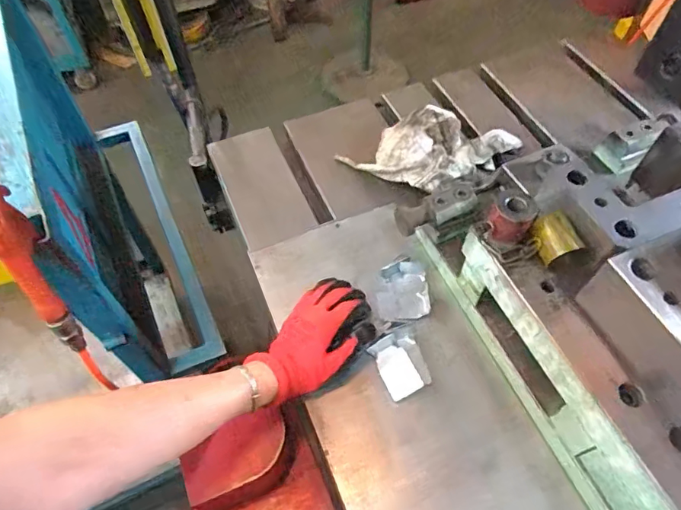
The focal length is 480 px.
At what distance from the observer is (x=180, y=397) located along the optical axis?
421 mm

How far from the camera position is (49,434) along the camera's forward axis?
13.12 inches

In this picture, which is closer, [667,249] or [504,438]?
[667,249]

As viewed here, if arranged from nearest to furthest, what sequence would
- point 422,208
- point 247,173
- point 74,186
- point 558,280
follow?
point 558,280 < point 422,208 < point 247,173 < point 74,186

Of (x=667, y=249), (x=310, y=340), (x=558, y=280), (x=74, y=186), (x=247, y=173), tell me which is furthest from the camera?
(x=74, y=186)

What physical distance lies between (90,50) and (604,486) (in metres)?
2.647

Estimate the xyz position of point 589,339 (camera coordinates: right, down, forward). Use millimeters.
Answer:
(228, 77, 438)

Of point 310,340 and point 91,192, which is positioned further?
point 91,192

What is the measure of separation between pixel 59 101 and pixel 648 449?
1.154 metres

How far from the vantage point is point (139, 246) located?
147.8 centimetres

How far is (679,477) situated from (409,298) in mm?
313

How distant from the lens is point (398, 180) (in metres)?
0.694

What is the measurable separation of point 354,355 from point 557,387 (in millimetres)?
203

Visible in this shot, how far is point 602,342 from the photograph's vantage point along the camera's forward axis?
1.428 ft

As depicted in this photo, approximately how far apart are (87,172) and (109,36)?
1.592m

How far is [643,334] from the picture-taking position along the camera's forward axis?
0.418 m

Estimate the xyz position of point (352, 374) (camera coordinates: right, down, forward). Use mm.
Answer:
(14, 137, 551)

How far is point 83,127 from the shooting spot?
1.064 m

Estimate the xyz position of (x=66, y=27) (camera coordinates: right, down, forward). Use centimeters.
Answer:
(-126.5, -105.4, 221.1)

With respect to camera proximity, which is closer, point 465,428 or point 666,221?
point 666,221

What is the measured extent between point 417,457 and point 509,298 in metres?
0.194

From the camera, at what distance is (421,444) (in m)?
0.511

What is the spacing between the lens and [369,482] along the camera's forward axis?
1.618ft
